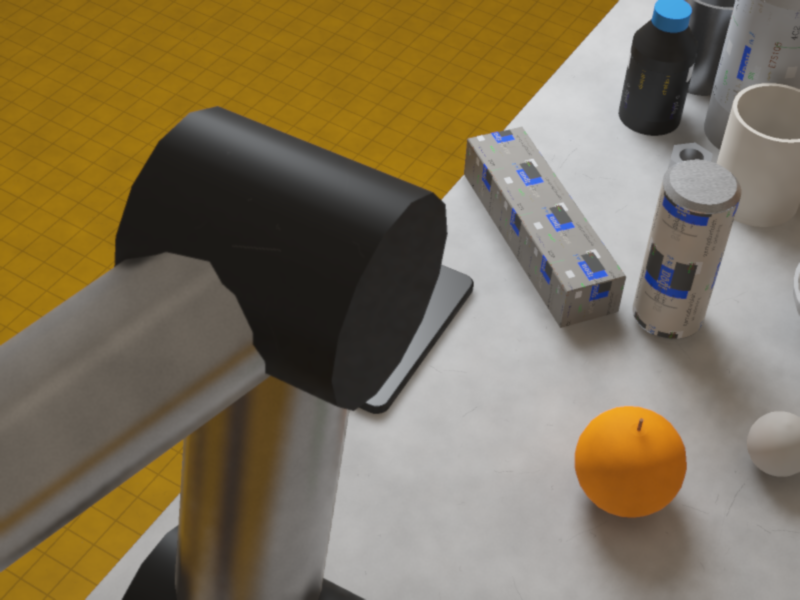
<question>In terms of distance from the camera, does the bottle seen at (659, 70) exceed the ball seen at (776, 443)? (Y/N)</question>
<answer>Y</answer>
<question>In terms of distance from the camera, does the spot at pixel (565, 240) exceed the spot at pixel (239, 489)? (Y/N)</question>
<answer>Y</answer>
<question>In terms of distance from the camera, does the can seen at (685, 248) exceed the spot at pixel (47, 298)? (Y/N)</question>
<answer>N</answer>
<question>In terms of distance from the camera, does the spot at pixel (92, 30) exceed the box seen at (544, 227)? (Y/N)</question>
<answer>Y</answer>
